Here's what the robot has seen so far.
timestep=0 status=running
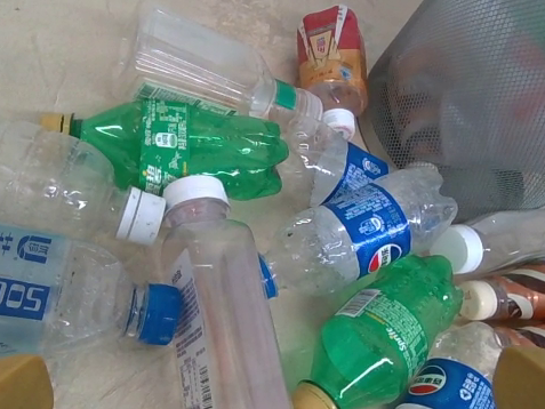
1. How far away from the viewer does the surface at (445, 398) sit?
I'd estimate 0.272 m.
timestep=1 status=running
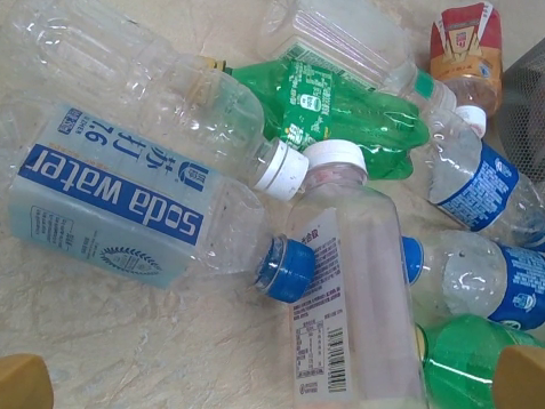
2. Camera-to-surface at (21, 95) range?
The camera is 0.185 m from the surface at (21, 95).
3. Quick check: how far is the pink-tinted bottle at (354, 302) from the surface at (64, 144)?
Around 0.145 m, point to point.
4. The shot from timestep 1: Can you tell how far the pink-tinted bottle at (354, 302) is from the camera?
About 0.208 m.
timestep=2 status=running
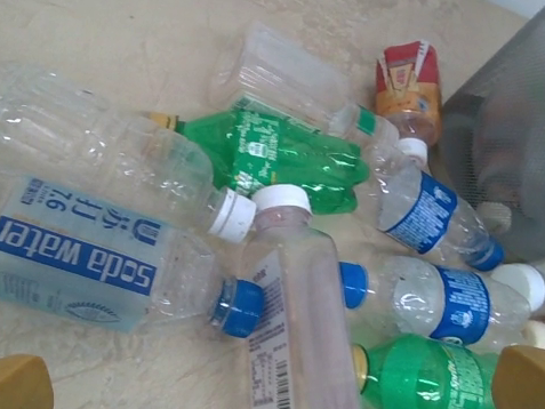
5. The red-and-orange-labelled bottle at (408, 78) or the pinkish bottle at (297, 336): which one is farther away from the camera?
The red-and-orange-labelled bottle.
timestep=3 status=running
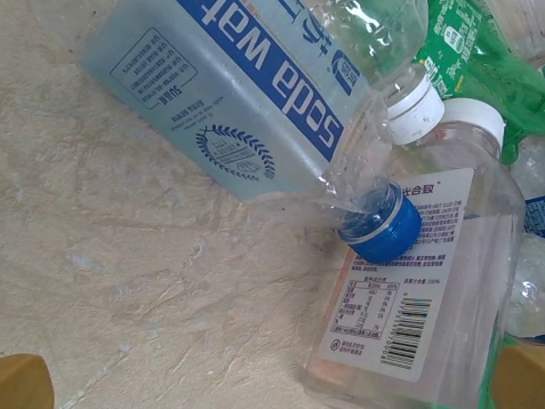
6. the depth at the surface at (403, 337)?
Roughly 0.178 m from the viewpoint.
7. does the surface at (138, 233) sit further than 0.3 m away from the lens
No
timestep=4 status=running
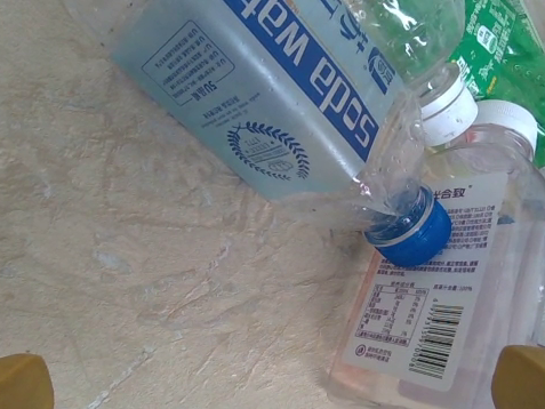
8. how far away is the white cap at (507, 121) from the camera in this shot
0.207 m.
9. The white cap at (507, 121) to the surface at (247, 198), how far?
About 0.128 m apart.
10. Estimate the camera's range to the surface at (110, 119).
Close to 0.148 m.
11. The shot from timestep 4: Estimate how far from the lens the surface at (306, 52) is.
Around 0.127 m.
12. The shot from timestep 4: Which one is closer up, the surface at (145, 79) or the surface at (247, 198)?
Should be the surface at (145, 79).
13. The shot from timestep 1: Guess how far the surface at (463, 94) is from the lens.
That's 0.365 m.
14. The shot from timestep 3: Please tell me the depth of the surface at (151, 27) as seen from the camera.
Roughly 0.115 m from the viewpoint.
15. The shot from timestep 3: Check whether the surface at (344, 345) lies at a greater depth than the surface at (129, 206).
Yes
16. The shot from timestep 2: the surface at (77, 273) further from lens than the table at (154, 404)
No
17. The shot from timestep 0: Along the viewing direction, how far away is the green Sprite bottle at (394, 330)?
Its depth is about 0.267 m.
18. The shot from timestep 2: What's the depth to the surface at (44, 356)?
The camera is 0.230 m from the surface at (44, 356).
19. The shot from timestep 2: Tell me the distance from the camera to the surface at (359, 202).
I'd say 0.354 m.
